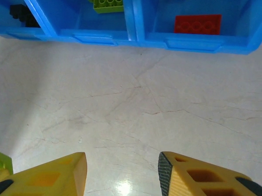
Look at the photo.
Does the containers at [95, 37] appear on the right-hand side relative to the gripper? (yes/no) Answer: no
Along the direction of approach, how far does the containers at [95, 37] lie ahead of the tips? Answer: The containers at [95, 37] are 22.1 cm ahead.
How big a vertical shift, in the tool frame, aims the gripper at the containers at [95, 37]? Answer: Looks like 3.7 cm up.
